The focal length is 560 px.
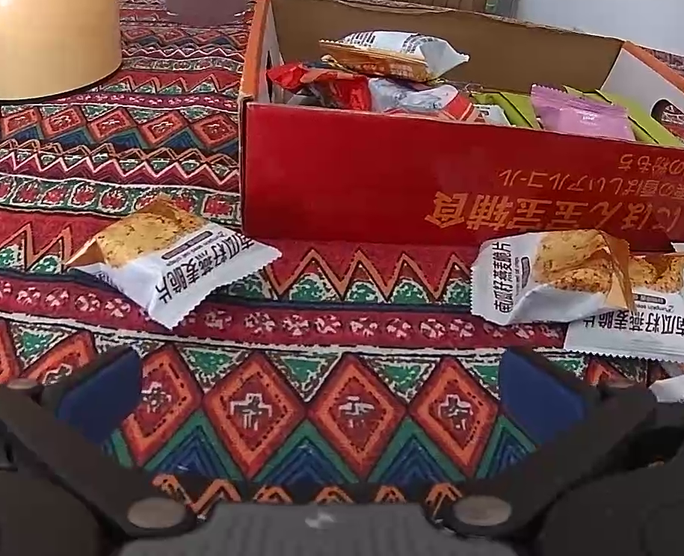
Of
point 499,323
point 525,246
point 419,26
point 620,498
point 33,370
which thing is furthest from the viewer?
point 419,26

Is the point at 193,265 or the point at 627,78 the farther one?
the point at 627,78

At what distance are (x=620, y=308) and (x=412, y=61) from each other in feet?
0.515

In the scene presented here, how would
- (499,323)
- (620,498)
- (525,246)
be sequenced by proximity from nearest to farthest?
(620,498), (499,323), (525,246)

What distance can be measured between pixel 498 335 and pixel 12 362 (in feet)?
0.640

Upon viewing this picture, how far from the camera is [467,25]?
1.350 ft

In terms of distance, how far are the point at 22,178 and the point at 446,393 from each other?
0.250 m

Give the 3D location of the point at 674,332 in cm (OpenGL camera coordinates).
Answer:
(14.0, -2.7, -20.5)

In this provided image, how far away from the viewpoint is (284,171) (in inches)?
9.35

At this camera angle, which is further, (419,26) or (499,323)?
(419,26)

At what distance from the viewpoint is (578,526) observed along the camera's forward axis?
2.28 inches

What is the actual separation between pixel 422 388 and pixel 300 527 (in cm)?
14.9

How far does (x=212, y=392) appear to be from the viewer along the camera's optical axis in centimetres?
19.1

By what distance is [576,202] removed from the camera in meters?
0.261

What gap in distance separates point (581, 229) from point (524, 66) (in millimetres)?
251

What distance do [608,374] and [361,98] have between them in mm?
187

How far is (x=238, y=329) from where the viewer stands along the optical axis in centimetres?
21.7

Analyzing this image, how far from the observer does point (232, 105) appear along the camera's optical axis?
0.374 metres

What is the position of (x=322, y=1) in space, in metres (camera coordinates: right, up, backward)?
(-0.014, 0.210, -0.391)

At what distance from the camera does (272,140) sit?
0.741 ft

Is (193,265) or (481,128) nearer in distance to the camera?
(193,265)

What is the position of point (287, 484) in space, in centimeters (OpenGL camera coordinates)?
(-1.7, -6.6, -16.8)

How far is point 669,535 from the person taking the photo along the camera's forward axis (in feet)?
0.174
